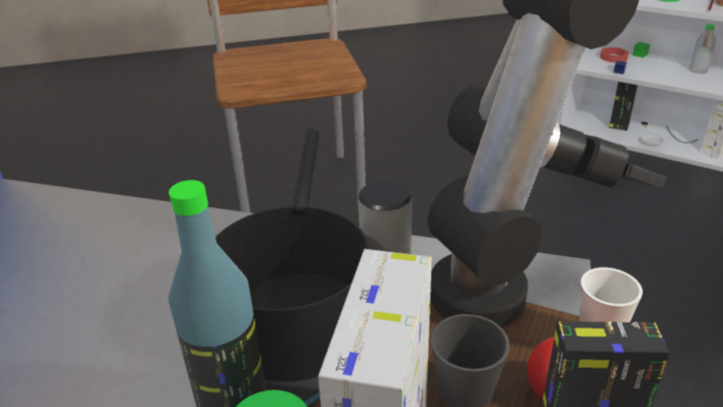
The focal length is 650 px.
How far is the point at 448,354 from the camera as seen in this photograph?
0.742 m

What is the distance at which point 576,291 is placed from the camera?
34.53 inches

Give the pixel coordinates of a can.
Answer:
(386, 216)

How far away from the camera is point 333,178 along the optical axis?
92.20 inches

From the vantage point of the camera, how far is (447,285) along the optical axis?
0.841 meters

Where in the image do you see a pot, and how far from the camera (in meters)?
[295, 274], 0.916 meters

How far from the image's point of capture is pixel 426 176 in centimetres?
233.5

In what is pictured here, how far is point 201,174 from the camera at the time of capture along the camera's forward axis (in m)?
2.401

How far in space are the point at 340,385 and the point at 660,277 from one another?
1.604 meters

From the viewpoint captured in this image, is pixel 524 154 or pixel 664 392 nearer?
pixel 524 154

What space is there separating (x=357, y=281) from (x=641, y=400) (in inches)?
10.87

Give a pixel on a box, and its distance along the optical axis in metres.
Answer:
[381, 336], 0.525 metres

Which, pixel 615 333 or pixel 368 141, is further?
pixel 368 141

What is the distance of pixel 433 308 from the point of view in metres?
0.857

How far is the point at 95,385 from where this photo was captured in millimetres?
769

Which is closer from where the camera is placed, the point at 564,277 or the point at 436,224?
the point at 436,224

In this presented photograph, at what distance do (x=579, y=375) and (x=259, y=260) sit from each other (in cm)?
46.6

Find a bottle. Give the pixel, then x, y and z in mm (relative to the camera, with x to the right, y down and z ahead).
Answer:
(211, 308), at (-136, 96, 590)

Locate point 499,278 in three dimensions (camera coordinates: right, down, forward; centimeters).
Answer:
(16.6, 9.0, 78.4)

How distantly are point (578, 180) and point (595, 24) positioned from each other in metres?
1.713

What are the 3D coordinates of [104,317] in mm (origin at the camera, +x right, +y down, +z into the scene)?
(-343, 152, 865)
